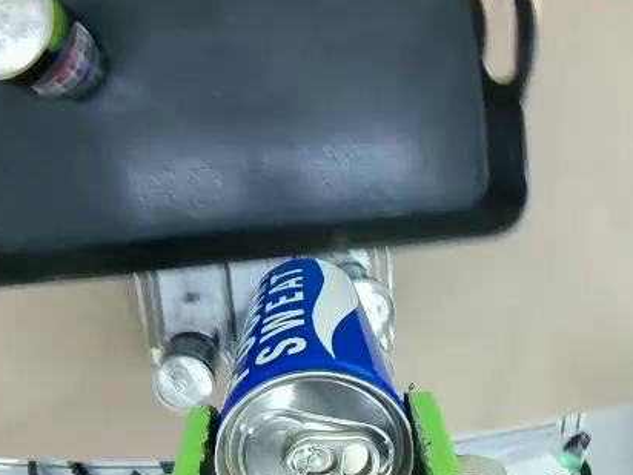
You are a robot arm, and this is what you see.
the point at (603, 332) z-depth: 62.1 centimetres.
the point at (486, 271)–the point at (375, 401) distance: 48.9 centimetres.
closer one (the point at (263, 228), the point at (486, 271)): The point at (263, 228).
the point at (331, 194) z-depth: 36.0 centimetres.
